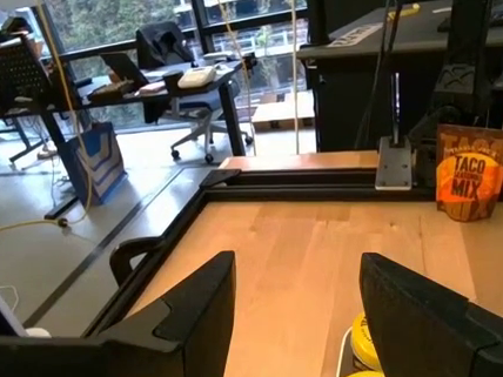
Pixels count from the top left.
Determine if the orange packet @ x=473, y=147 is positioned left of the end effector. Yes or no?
No.
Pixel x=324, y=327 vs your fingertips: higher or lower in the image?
Lower.
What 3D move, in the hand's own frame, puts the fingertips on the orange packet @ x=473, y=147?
Right by 247 mm, then down by 34 mm, then forward by 343 mm.
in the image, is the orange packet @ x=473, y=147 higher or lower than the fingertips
Higher.
